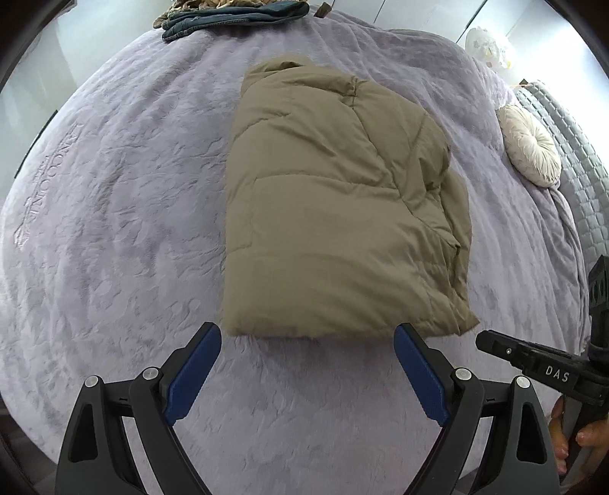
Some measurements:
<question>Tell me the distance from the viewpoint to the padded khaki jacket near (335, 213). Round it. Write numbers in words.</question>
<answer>Eighteen centimetres</answer>
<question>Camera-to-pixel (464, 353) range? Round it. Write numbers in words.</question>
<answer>Twenty-nine centimetres</answer>
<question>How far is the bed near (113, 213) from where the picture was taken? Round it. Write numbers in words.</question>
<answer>Twenty-three centimetres</answer>
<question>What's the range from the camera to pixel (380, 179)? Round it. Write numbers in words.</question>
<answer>Twenty centimetres</answer>
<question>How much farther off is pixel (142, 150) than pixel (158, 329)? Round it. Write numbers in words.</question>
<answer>Five centimetres</answer>
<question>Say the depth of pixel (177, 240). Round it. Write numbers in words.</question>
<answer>Twenty-five centimetres</answer>
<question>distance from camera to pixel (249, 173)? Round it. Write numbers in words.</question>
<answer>Nineteen centimetres</answer>
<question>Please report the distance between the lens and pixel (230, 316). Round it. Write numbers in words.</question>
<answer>Nineteen centimetres</answer>
